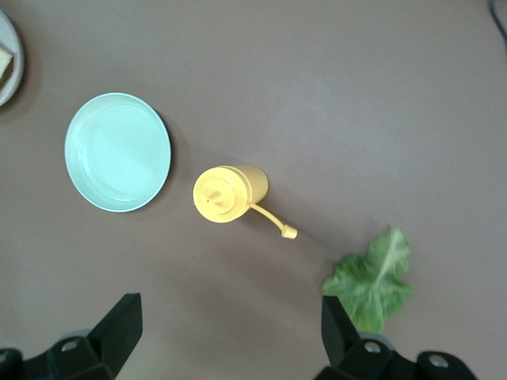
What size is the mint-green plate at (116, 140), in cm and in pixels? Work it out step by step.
Physical size: about 19.9 cm
Edges: (118, 93), (118, 211)
Size in pixels = 211 - 93 = 118 px
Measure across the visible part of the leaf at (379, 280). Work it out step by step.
Physical size: about 9.9 cm
Edges: (355, 255), (402, 304)
Size in pixels = sqrt((402 - 355)^2 + (304 - 255)^2) = 68 px
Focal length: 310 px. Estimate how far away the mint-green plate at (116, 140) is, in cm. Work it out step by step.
Depth = focal length * physical size / size in pixels = 310 * 19.9 / 118 = 52.3 cm
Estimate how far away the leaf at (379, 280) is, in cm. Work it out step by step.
Depth = focal length * physical size / size in pixels = 310 * 9.9 / 68 = 45.1 cm
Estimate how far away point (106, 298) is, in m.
0.569
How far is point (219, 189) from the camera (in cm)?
32.6
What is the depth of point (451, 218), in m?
0.439
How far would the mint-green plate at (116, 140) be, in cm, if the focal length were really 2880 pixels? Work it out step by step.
Depth = focal length * physical size / size in pixels = 2880 * 19.9 / 118 = 485.7 cm
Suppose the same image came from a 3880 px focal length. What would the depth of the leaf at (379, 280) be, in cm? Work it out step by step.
Depth = focal length * physical size / size in pixels = 3880 * 9.9 / 68 = 564.9 cm
